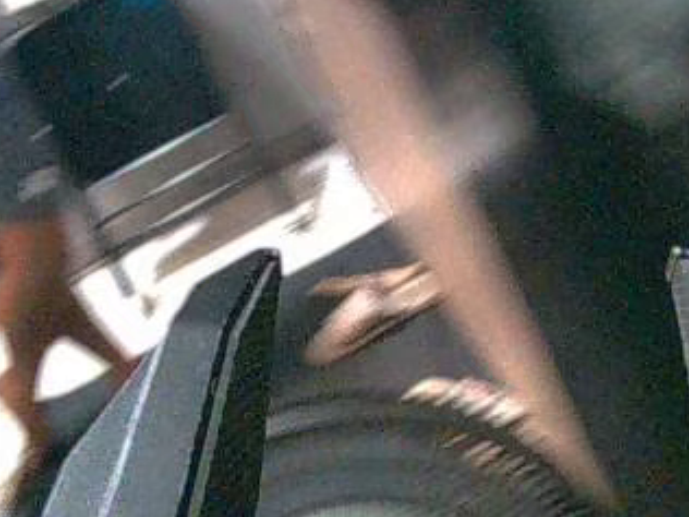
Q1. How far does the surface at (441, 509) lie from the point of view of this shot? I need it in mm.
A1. 529

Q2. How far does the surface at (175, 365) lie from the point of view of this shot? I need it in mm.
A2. 88

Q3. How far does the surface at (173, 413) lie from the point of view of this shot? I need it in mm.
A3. 81

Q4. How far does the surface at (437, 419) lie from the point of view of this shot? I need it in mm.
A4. 518

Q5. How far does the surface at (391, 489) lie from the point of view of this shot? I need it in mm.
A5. 534

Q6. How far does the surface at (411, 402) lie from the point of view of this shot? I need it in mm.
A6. 523

